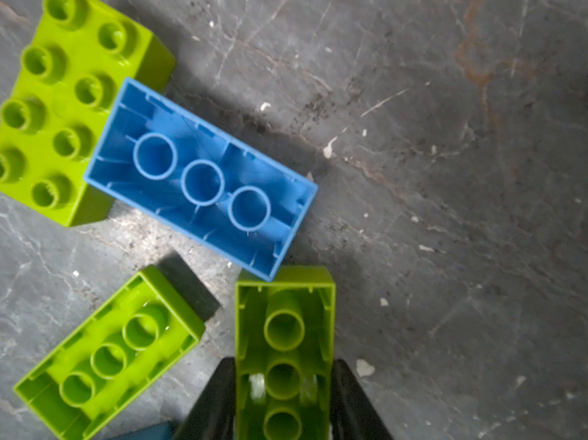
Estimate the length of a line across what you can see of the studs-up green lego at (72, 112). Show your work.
Physical size ≈ 6.1 cm
Edge pixels: (30, 207), (118, 11)
Apparent size = sqrt((118 - 30)^2 + (207 - 11)^2) = 215 px
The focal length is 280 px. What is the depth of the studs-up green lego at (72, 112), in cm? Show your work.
Distance from the camera = focal length * physical size / apparent size = 280 * 6.1 / 215 = 7.9 cm
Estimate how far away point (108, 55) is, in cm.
8.1
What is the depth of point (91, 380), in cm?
10.0
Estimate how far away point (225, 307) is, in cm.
11.1
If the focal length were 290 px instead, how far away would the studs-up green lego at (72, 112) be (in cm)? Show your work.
Distance from the camera = focal length * physical size / apparent size = 290 * 6.1 / 215 = 8.2 cm
